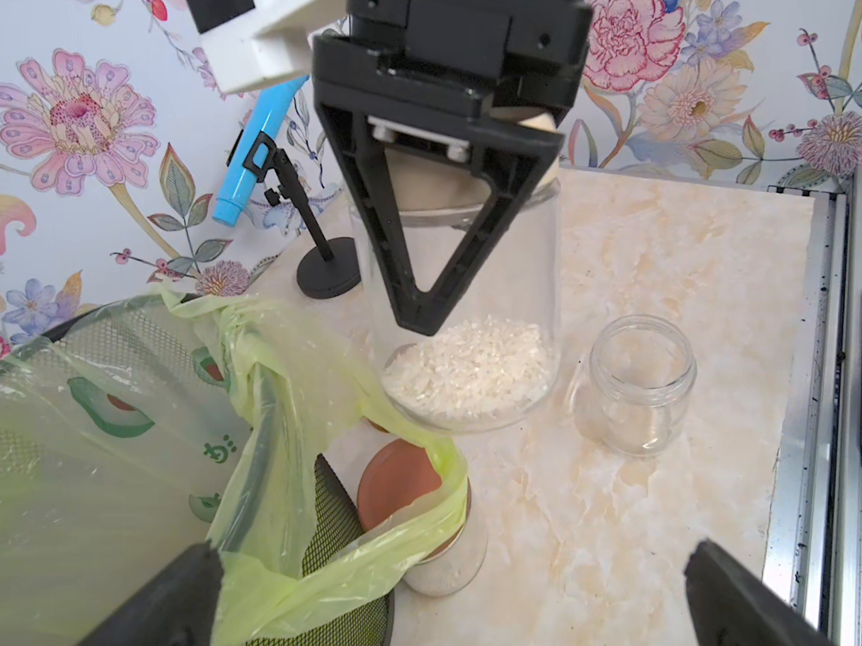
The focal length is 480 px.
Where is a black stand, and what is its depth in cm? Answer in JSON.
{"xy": [328, 270], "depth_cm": 69.4}
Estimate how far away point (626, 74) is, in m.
0.705
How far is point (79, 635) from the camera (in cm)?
30.2
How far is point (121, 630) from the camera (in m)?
0.070
